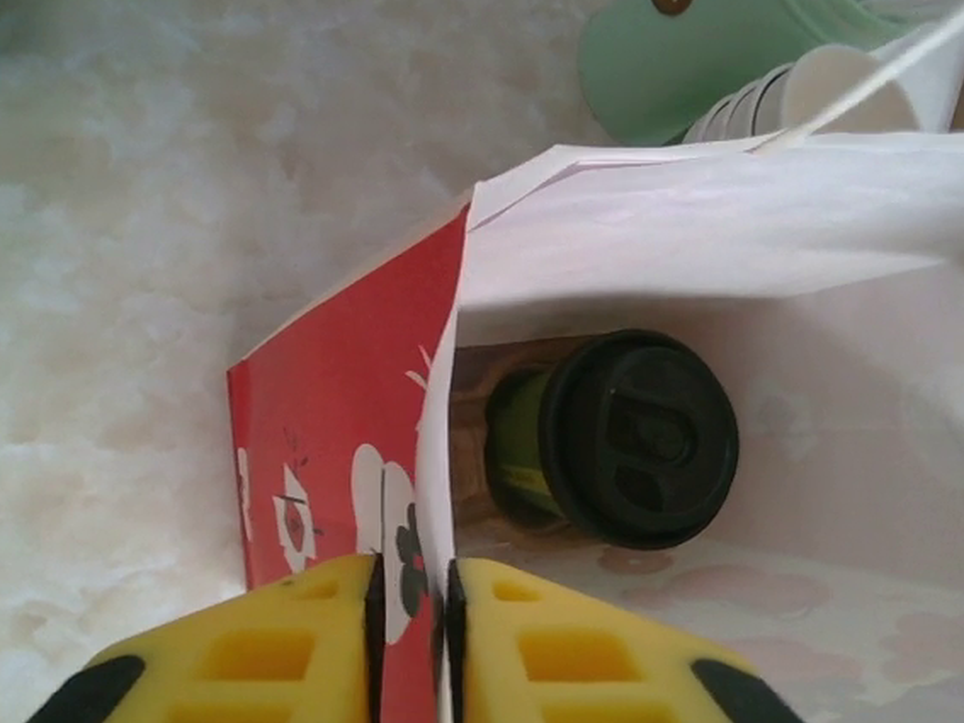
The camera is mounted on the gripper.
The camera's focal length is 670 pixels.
> To point the jaws dead-on at the pale green holder @ 769,2, how much should they move horizontally and vertically in the gripper's own frame (centimetres)?
16.2 to the right, then 8.0 up
> Exercise: find the lateral displacement from the fingertips to the round black plastic lid @ 640,441. Answer in centimetres.
8.7 to the right
> Estimate how much forward motion is left before the fingertips draw even with the round black plastic lid @ 640,441. Answer in centimetres. Leave out the unit.
14.9
> How far is the pale green holder @ 769,2 in front of your fingers, counting only the direction they point (centimetres)? Leave out the unit.
27.5
